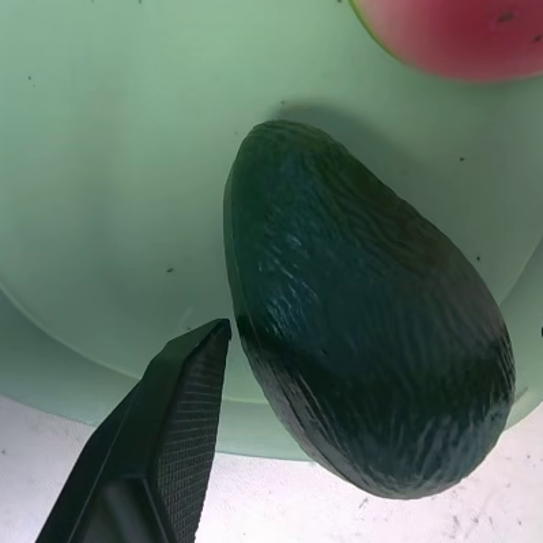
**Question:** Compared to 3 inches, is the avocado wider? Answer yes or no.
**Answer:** No

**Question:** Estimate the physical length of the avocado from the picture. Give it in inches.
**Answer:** 3.3 inches

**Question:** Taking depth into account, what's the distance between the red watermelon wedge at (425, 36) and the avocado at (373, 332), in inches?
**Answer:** 2.6 inches

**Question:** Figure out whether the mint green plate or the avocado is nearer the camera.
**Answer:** The avocado

